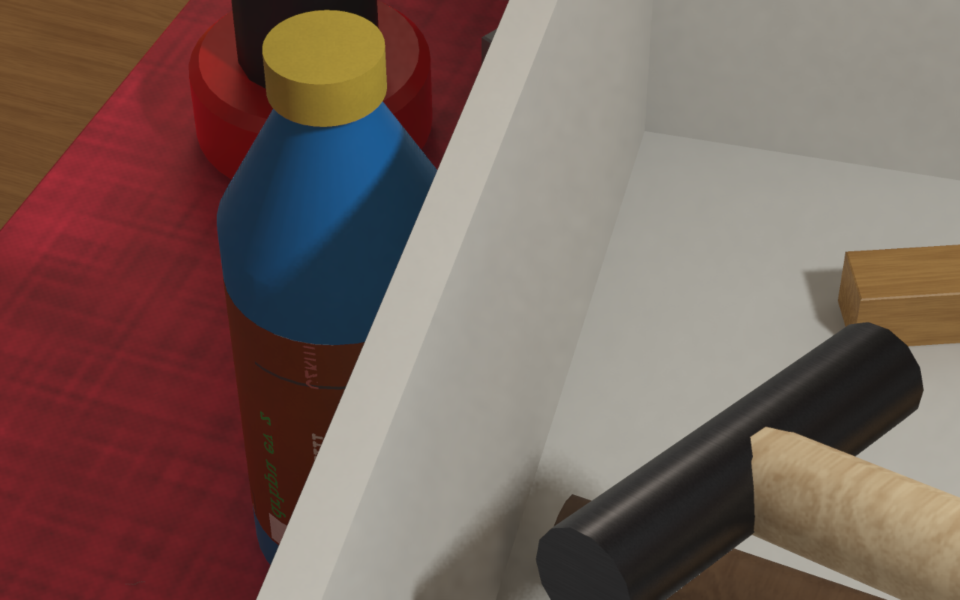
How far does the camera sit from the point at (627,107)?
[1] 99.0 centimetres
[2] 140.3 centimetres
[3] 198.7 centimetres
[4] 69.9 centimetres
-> 4
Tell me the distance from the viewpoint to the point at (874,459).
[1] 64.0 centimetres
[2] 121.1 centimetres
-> 1
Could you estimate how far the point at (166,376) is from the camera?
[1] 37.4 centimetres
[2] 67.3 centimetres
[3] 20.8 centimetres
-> 2
